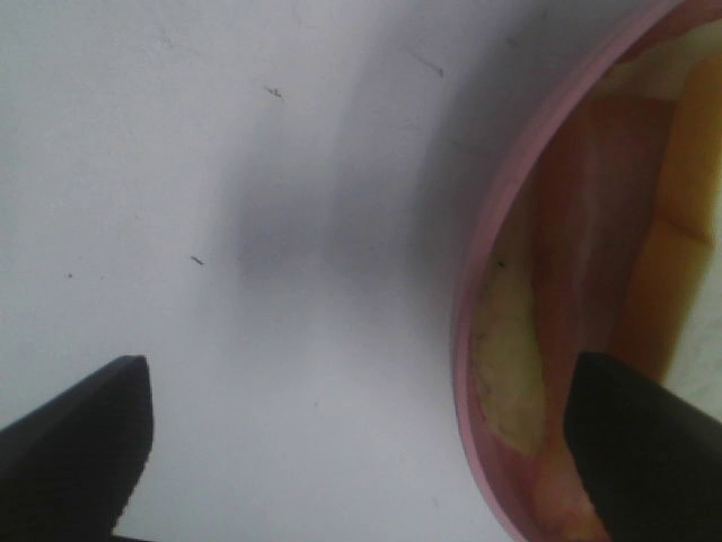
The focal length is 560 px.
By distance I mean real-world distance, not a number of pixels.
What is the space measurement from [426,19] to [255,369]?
0.391ft

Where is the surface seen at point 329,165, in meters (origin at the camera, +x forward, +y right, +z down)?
(0.165, -0.009, -0.025)

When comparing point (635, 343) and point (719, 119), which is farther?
point (635, 343)

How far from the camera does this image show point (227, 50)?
15.3 cm

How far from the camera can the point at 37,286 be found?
171 millimetres

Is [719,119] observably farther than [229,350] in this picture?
No

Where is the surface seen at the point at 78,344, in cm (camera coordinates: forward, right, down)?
(17.8, -8.9, 3.0)

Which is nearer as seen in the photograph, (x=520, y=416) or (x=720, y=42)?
(x=720, y=42)

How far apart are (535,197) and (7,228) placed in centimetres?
15.0

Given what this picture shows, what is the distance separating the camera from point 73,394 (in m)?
0.10

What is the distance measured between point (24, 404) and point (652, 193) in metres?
0.20

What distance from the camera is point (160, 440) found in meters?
0.19

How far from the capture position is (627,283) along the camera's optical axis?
0.464ft

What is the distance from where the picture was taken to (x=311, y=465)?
0.20 m

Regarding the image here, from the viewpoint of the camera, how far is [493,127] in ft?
0.54

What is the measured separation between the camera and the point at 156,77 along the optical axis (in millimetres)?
154

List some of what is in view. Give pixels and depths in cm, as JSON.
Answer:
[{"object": "pink plate", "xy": [480, 306], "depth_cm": 16.4}]
